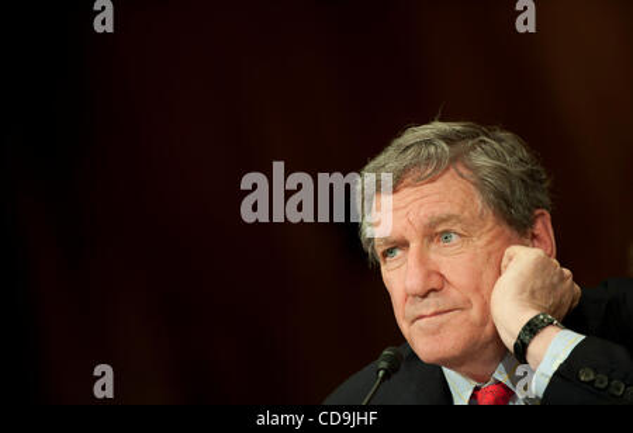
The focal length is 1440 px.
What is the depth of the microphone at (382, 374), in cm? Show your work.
Edge pixels: (398, 347), (362, 404)
True span across the view ≈ 19.5 cm
Apparent span = √((398 − 362)² + (404 − 347)²) = 67 px
Depth = focal length × true span / apparent span = 1440 × 19.5 / 67 = 419.1 cm
